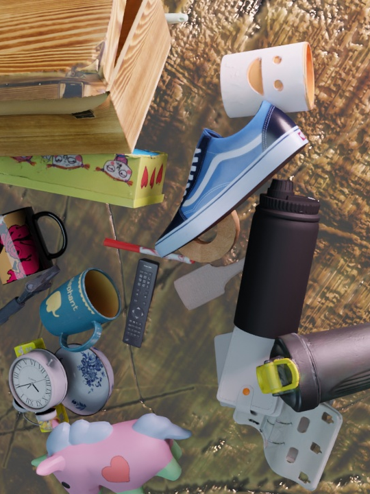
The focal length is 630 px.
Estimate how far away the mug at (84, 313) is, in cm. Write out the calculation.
Opposite edges: (50, 332), (112, 280)
True span across the line of sight ≈ 12.1 cm
Apparent span = sqrt((112 - 50)^2 + (332 - 280)^2) = 81 px
Depth = focal length * true span / apparent span = 630 * 12.1 / 81 = 94.1 cm
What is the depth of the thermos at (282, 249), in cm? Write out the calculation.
Opposite edges: (291, 181), (260, 336)
True span across the line of sight ≈ 20.7 cm
Apparent span = sqrt((291 - 260)^2 + (336 - 181)^2) = 158 px
Depth = focal length * true span / apparent span = 630 * 20.7 / 158 = 82.5 cm
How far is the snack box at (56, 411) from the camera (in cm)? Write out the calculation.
Opposite edges: (39, 338), (43, 432)
True span across the line of sight ≈ 15.3 cm
Apparent span = sqrt((43 - 39)^2 + (432 - 338)^2) = 94 px
Depth = focal length * true span / apparent span = 630 * 15.3 / 94 = 102.5 cm
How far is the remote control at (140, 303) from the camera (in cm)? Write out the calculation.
Opposite edges: (149, 259), (130, 346)
True span across the line of sight ≈ 13.3 cm
Apparent span = sqrt((149 - 130)^2 + (346 - 259)^2) = 89 px
Depth = focal length * true span / apparent span = 630 * 13.3 / 89 = 94.1 cm
